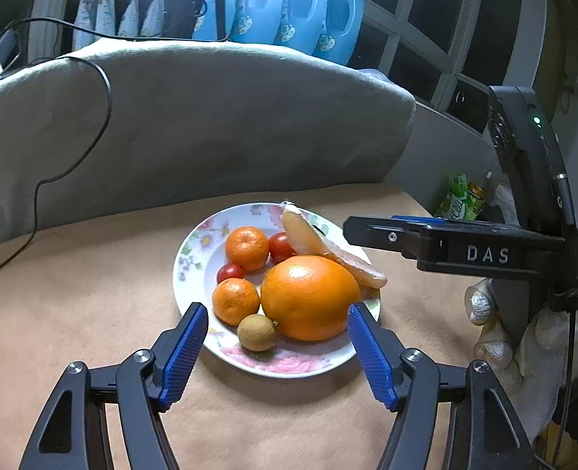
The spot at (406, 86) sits 126.8 cm from the camera.
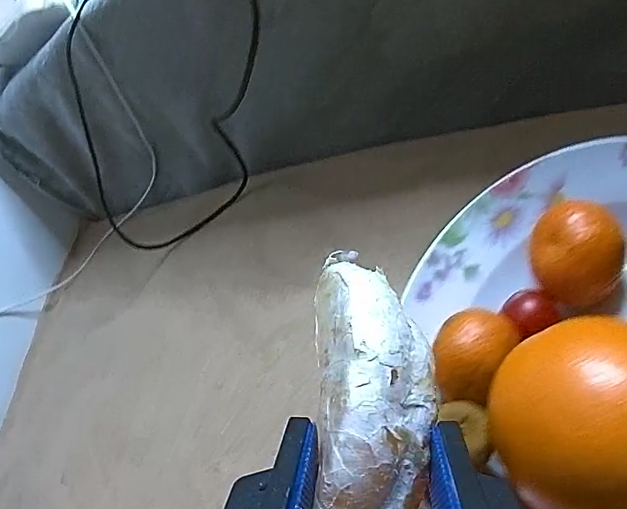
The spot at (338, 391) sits 11.3 cm from the camera.
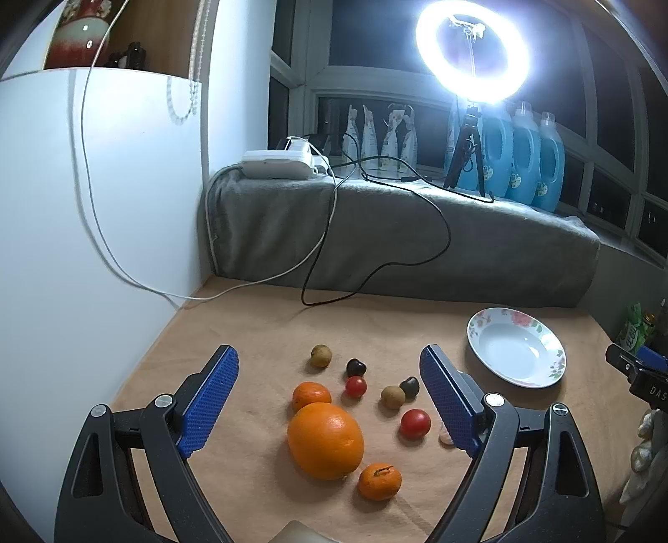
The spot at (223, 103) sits 38.6 cm from the camera.
